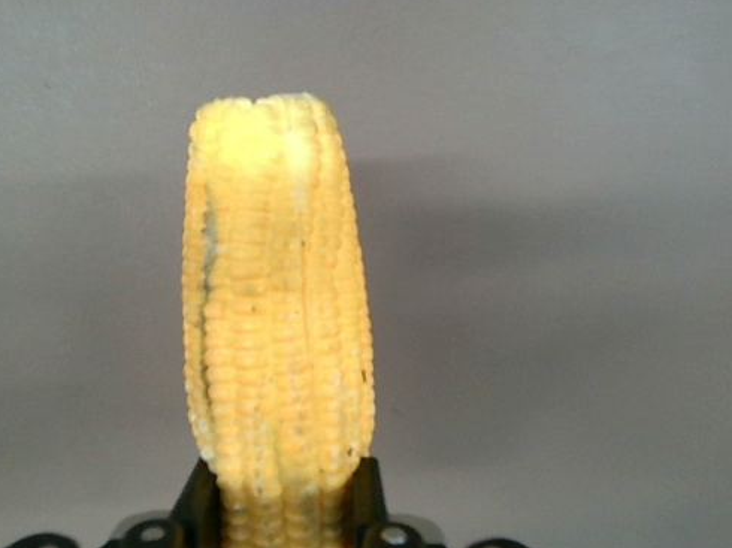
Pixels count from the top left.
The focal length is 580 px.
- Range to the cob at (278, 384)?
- 5.3in
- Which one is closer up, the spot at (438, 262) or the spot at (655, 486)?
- the spot at (438, 262)
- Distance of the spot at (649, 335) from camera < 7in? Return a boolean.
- false
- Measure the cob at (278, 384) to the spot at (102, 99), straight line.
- 7.0in
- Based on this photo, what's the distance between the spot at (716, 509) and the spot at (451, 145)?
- 10.7in
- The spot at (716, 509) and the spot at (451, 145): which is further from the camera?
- the spot at (716, 509)
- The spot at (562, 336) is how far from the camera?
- 12.2in
